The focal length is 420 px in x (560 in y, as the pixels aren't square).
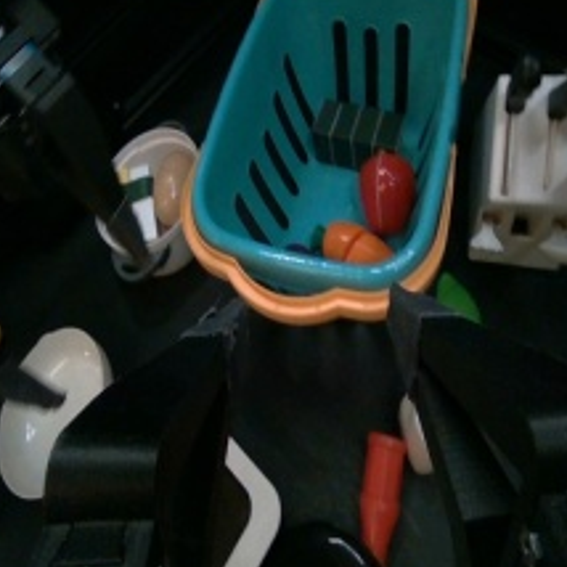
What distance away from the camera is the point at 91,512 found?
72 mm

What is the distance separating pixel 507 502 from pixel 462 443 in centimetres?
1.4

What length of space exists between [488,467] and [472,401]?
2.6 centimetres

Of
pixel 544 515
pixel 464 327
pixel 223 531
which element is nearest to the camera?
pixel 544 515

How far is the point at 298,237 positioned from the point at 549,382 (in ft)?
1.137

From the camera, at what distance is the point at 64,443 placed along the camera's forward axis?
0.245ft

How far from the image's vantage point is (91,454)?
7.3 cm

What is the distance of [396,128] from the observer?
1.298ft

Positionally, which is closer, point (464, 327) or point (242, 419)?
point (464, 327)

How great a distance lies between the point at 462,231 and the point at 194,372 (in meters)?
0.355

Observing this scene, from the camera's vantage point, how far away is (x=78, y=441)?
7.5cm

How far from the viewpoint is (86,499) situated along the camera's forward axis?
72mm

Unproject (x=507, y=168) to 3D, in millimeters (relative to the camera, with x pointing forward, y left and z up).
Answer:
(280, -156, 60)

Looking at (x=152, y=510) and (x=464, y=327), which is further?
(x=464, y=327)

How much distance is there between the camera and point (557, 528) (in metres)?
0.067

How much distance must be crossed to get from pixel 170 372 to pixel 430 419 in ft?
0.234

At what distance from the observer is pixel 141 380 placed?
9.3cm

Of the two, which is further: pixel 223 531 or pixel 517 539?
pixel 223 531

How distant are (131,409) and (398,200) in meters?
0.321

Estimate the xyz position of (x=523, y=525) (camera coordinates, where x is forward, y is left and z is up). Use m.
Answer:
(0.076, -0.044, -0.034)

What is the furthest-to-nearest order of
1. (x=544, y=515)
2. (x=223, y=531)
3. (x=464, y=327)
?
(x=223, y=531), (x=464, y=327), (x=544, y=515)

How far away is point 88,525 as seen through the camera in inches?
2.85

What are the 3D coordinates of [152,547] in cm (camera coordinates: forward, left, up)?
(7.1, 2.2, -3.3)
